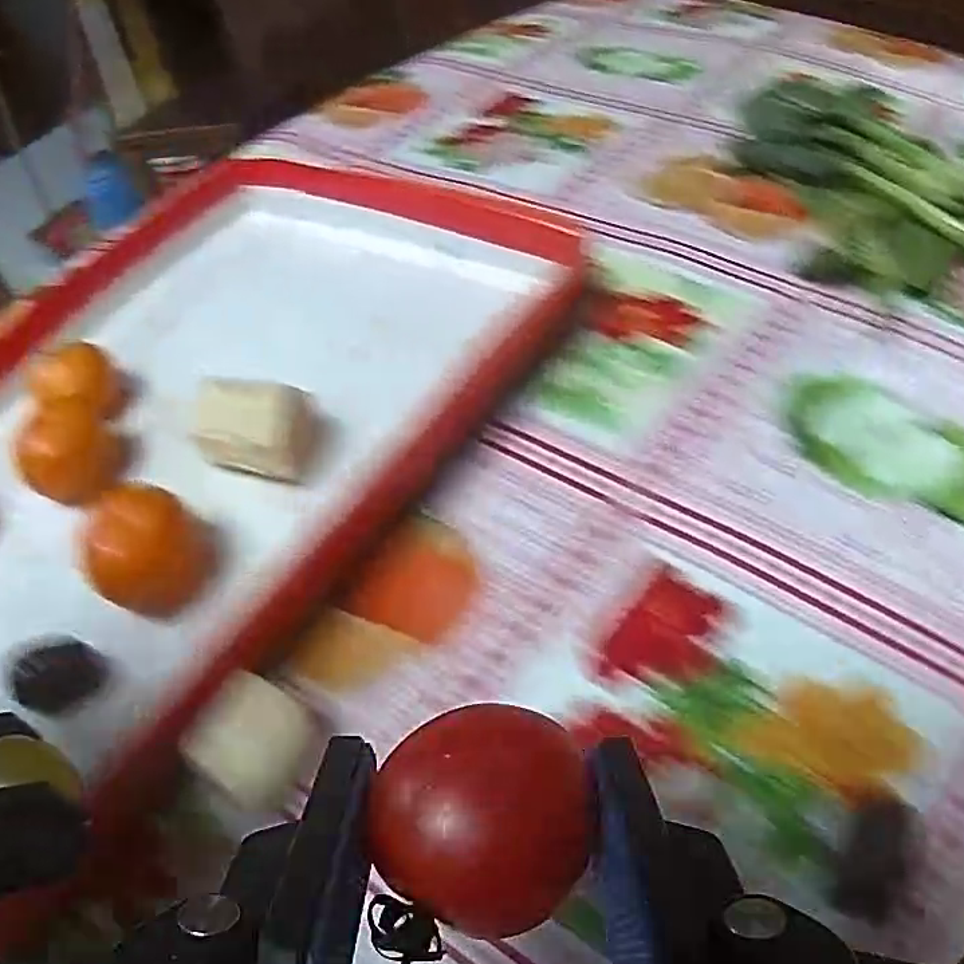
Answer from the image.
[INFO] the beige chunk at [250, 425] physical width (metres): 0.028
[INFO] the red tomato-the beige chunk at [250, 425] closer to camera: red tomato
